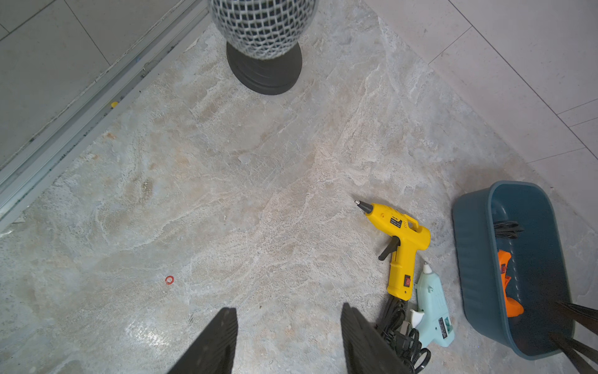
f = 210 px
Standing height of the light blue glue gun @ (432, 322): 20 millimeters
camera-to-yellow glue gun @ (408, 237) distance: 313 millimeters
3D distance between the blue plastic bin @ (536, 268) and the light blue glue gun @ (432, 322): 252 millimeters
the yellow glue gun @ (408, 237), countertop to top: 23 millimeters
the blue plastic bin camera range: 376 millimeters
